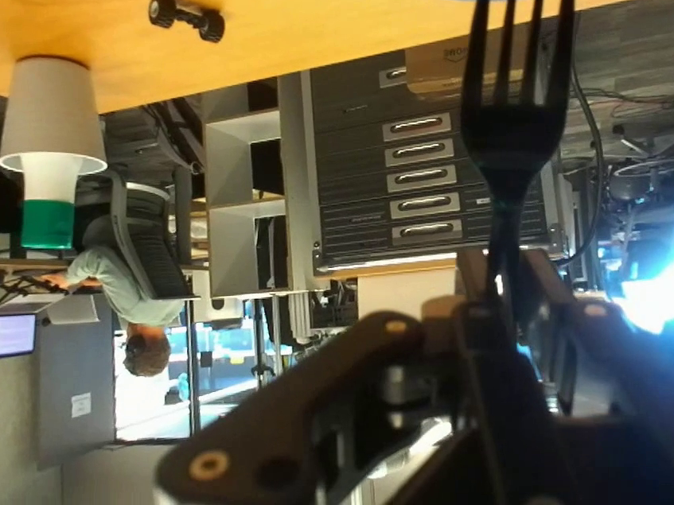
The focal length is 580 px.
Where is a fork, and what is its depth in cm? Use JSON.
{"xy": [513, 132], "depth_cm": 15.4}
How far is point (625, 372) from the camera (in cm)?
9.8
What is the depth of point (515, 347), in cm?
10.8
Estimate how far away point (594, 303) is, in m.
0.130
